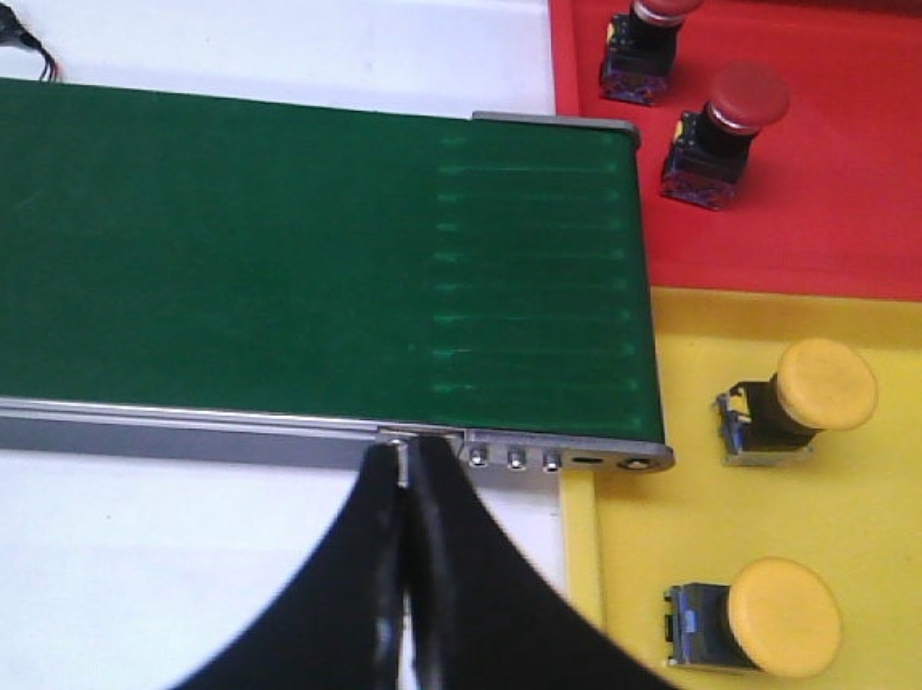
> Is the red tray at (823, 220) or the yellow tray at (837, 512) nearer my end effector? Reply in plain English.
Closer one's the yellow tray.
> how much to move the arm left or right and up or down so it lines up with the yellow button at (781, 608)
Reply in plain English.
12.2 cm right and 12.3 cm down to line up with the yellow button at (781, 608).
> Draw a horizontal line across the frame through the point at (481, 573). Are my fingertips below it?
No.
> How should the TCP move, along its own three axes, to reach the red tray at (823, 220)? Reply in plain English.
The TCP reaches the red tray at (823, 220) after a tool-frame translation of 22.3 cm right, 4.8 cm down and 32.2 cm forward.
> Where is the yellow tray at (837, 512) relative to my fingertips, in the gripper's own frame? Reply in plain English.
Using the gripper's own axes, the move from the fingertips to the yellow tray at (837, 512) is 19.1 cm right, 15.1 cm down and 20.5 cm forward.
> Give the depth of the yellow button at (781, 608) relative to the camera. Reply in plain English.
About 26.6 cm from the camera.
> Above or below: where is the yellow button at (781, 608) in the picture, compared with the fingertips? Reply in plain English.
In the picture, the yellow button at (781, 608) is below the fingertips.
